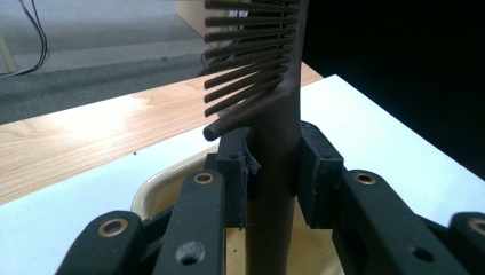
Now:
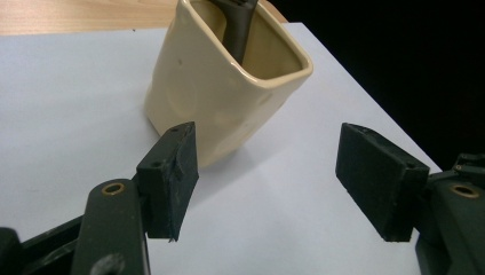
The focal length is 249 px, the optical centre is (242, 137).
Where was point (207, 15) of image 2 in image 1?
hidden
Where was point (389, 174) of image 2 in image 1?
on the gripper
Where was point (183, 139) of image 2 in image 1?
on the gripper
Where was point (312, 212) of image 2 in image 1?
out of view
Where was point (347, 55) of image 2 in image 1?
[394, 83]
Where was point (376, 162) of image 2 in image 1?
on the gripper
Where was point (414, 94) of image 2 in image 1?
out of view
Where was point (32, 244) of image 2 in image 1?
on the gripper
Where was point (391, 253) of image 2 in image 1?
out of view
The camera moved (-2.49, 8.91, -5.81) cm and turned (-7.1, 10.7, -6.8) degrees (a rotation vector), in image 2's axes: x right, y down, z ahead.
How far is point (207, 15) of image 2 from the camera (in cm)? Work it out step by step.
In image 1: hidden, so can't triangulate
Estimated depth ≈ 17.6 cm
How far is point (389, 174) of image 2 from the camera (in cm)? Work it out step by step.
In image 1: it moves with the camera, so can't triangulate
Estimated depth ≈ 7.7 cm
